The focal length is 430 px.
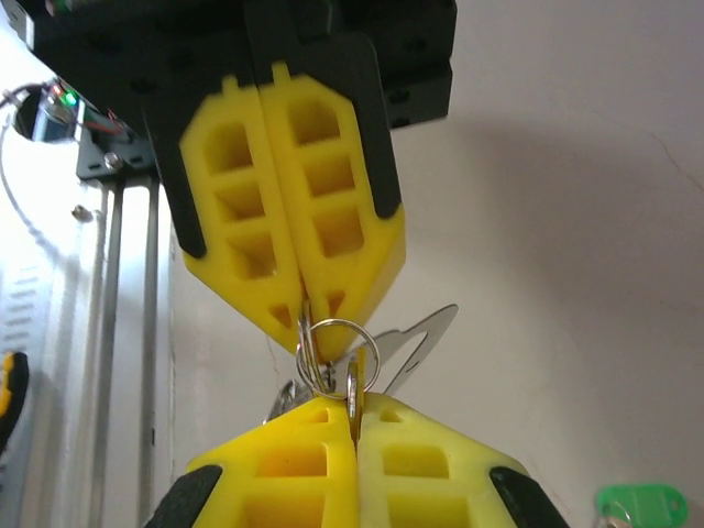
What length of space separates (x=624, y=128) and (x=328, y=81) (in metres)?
0.38

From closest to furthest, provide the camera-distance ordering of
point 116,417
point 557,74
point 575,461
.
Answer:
point 575,461
point 116,417
point 557,74

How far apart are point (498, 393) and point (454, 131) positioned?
8.69 inches

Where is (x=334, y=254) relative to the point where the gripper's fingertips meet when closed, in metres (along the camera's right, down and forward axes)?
(-0.005, -0.036, 0.008)

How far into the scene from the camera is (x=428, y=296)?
307 mm

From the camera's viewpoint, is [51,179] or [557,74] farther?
[557,74]

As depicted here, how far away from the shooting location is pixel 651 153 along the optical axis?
356mm

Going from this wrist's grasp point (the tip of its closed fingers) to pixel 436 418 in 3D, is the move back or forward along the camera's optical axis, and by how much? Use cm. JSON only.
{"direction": "forward", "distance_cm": 17.6}

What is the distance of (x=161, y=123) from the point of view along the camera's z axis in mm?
94

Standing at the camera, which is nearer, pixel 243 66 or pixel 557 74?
pixel 243 66

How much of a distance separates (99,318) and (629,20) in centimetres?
55.4

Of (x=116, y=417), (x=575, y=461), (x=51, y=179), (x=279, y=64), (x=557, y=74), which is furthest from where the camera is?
(x=557, y=74)

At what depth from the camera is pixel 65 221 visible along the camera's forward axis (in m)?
0.34

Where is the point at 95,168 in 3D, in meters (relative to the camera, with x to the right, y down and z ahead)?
(-0.216, -0.081, 0.363)

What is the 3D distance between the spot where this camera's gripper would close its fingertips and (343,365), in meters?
0.01

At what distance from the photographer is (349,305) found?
3.81 inches

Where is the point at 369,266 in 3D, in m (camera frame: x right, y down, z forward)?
(0.004, 0.001, 0.095)

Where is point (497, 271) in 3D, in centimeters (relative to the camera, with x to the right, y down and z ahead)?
(10.7, 0.5, 31.3)

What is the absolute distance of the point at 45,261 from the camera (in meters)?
0.33

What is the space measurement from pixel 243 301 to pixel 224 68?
53 mm

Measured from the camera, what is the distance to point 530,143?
36.5 cm

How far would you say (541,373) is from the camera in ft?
0.92

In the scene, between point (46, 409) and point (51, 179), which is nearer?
point (46, 409)

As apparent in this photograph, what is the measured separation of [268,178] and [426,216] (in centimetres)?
25.6

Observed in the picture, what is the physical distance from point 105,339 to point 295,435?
28.0 cm

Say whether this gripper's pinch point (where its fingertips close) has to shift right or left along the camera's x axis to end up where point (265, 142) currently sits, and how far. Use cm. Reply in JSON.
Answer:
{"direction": "left", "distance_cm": 1.9}

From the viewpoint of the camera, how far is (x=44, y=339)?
30.1 centimetres
